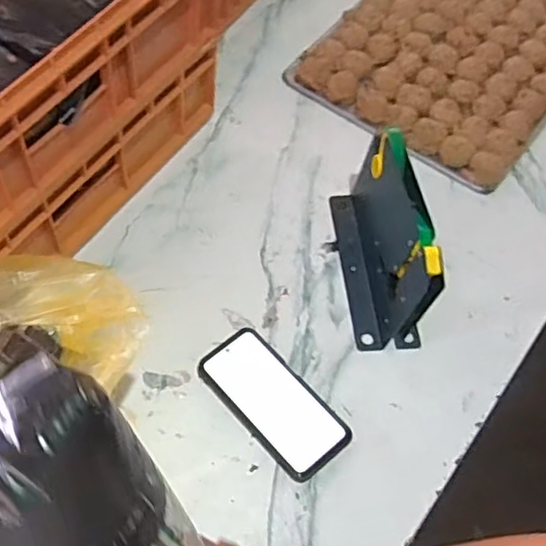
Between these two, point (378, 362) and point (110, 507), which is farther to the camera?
point (378, 362)

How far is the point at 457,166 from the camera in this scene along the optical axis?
0.845 metres

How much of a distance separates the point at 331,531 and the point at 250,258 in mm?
327

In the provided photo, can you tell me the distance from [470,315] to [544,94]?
0.366 metres

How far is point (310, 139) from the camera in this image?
0.858 m

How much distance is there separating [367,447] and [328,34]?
62.3 cm

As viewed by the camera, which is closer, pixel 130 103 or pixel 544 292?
pixel 130 103

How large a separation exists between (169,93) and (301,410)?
1.302 ft

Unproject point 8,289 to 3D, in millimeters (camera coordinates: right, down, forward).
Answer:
(-219, 14, 475)

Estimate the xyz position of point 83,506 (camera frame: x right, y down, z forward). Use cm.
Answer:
(-11.5, 14.3, 34.0)

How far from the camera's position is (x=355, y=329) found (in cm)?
70.3

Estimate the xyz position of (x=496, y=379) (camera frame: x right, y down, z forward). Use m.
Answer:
(0.244, 0.123, 0.697)

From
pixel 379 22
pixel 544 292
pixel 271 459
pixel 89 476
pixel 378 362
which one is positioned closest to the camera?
pixel 89 476

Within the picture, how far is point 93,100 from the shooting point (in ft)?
2.010

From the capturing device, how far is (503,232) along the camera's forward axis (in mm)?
800

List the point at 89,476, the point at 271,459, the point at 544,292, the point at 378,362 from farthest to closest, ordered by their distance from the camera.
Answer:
the point at 544,292
the point at 378,362
the point at 271,459
the point at 89,476

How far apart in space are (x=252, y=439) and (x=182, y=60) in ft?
1.437

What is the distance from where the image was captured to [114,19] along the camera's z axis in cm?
57.8

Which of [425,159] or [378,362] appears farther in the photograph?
[425,159]

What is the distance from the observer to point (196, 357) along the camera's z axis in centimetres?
65.7

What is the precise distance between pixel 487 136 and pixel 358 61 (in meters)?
0.211

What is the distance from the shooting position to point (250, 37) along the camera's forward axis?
94.2 centimetres

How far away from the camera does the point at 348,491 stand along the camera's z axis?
60.7cm
